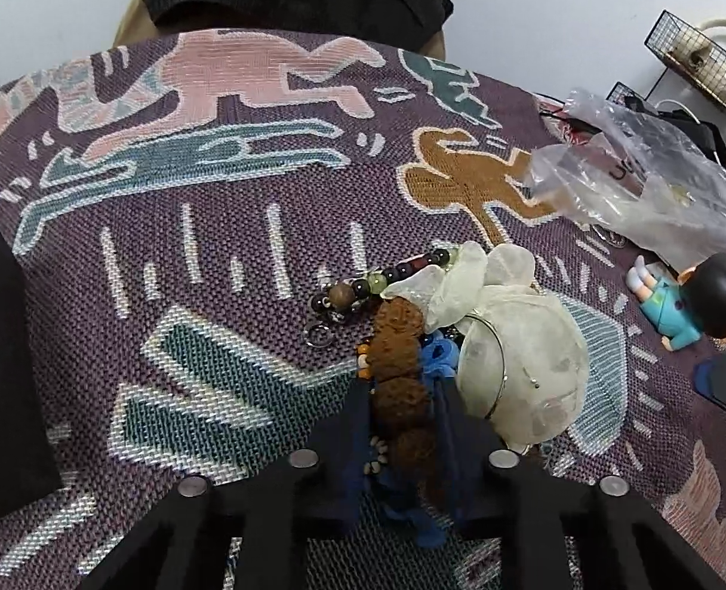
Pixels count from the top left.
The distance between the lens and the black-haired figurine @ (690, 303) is 186 mm.
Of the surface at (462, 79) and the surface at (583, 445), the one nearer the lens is the surface at (583, 445).
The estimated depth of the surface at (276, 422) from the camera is 133 mm.
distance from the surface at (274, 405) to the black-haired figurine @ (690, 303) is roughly 275 mm
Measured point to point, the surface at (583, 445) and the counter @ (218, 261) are 205 mm apart.
